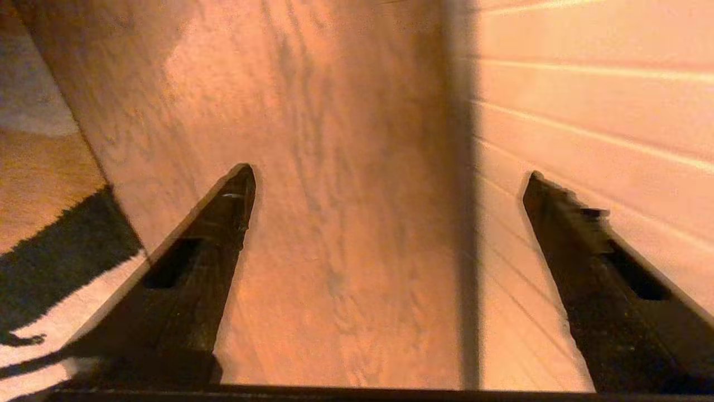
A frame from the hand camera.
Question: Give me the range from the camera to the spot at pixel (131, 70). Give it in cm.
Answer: 36.0 cm

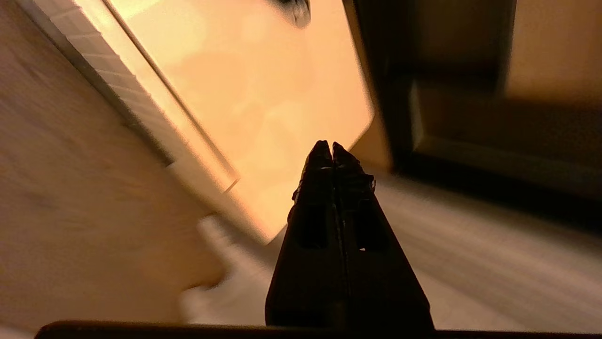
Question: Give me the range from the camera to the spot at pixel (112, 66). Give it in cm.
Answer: 30.0 cm

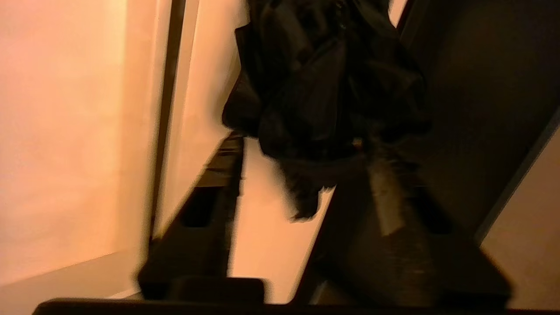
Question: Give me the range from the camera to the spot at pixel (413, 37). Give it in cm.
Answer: 48.5 cm

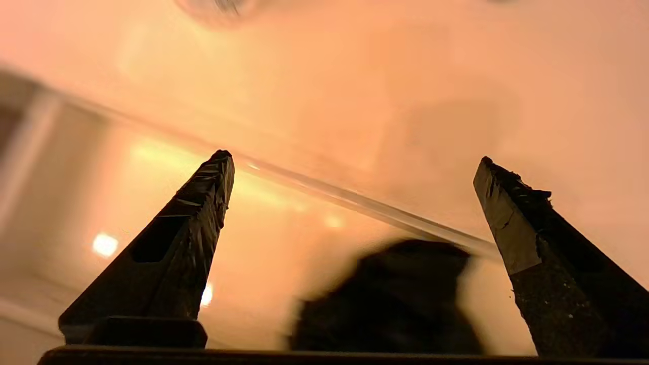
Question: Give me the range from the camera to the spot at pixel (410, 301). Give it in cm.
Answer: 33.3 cm

